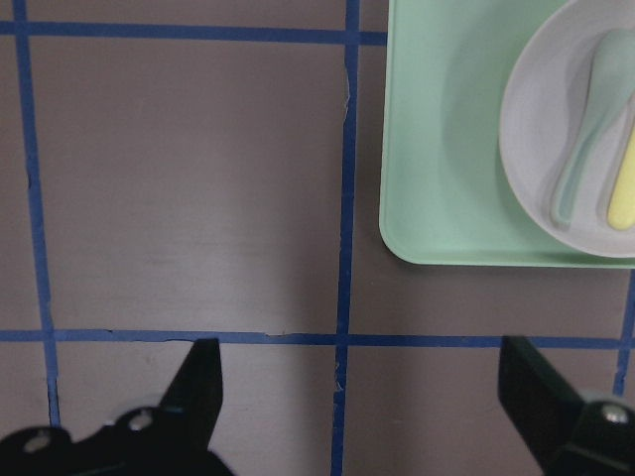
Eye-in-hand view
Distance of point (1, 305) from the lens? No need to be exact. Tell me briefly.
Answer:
Somewhere near 14 inches.
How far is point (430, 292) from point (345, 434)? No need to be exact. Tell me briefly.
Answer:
Best guess: 6 inches.
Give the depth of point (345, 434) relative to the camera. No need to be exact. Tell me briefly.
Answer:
I'd estimate 16 inches.
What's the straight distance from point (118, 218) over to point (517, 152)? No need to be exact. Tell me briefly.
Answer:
Roughly 12 inches.
